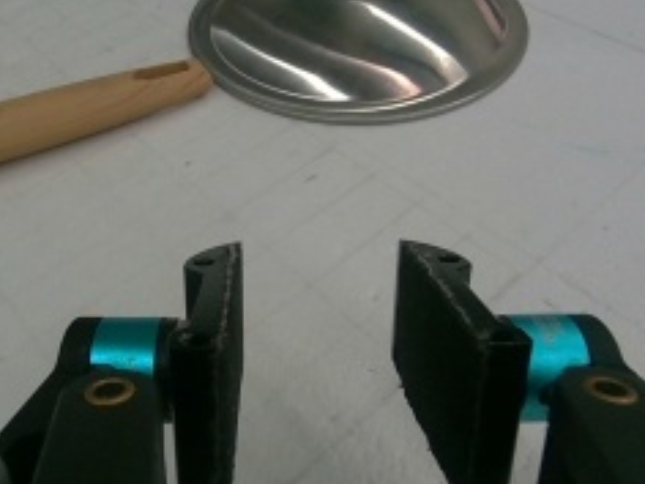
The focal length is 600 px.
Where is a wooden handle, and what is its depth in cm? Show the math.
Pixel: (15, 127)
Edge pixels: (33, 95), (48, 150)
Size in pixels = √((48 − 33)² + (150 − 95)²) = 57 px
Real size ≈ 2.0 cm
Distance = focal length × real size ÷ size in pixels = 600 × 2.0 ÷ 57 = 21.1 cm
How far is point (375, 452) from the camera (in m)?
0.142
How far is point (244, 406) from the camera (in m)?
0.151
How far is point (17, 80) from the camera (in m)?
0.252
